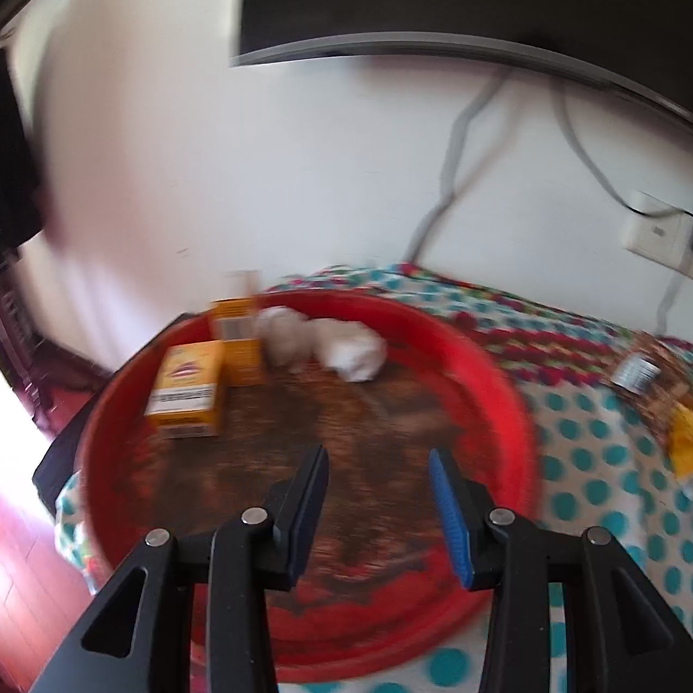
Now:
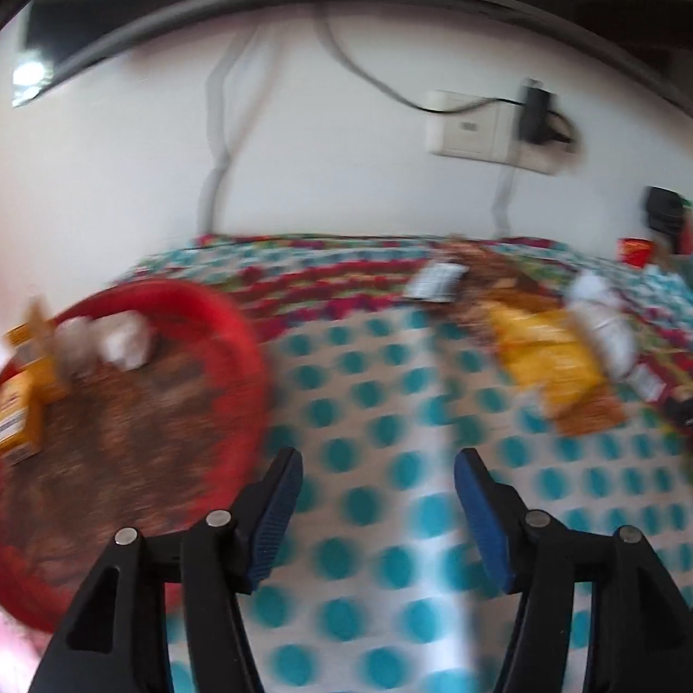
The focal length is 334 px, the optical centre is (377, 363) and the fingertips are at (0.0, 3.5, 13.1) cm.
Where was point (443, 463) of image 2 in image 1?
[638, 523]
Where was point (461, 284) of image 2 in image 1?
[653, 382]
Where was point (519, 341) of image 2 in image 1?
[692, 438]
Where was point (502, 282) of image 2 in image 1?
[680, 386]
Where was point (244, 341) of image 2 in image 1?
[503, 390]
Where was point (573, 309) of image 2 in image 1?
out of view
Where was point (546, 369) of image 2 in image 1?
out of view
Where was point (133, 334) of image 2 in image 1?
[372, 349]
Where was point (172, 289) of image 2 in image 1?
[405, 315]
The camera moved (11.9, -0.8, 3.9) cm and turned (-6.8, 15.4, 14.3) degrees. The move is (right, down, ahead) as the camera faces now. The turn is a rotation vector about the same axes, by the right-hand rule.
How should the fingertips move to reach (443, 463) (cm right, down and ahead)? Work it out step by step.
Same point in image 1: (638, 523)
Lens distortion: too large to triangulate
Depth by eye: about 18.2 cm
Right of the camera: about 3.8 cm
Down from the camera: about 5.7 cm
Offset = (right, down, depth) - fingertips = (3.8, 5.7, 18.2) - (0.0, 3.5, 13.1) = (3.8, 2.2, 5.1) cm
Would closing now pinch that exact spot? no
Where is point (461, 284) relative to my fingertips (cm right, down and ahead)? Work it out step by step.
Same point in image 1: (653, 382)
Lens distortion: too large to triangulate
Depth by eye: about 27.1 cm
Right of the camera: about 7.1 cm
Down from the camera: about -6.7 cm
Offset = (right, down, depth) - fingertips = (7.1, -6.7, 27.1) - (0.0, 3.5, 13.1) = (7.1, -10.2, 14.0) cm
Would closing now pinch that exact spot? no
